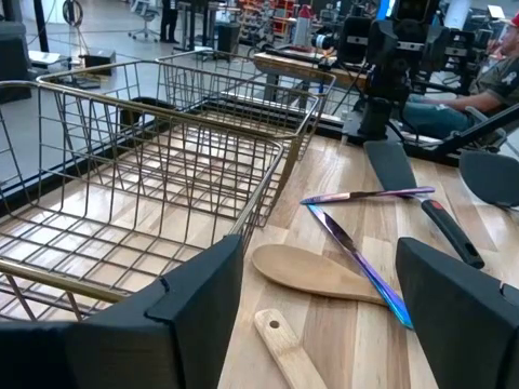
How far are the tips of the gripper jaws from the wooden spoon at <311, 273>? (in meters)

Roughly 0.251 m.

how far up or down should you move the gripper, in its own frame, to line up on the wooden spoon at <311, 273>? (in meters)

0.136 m down.

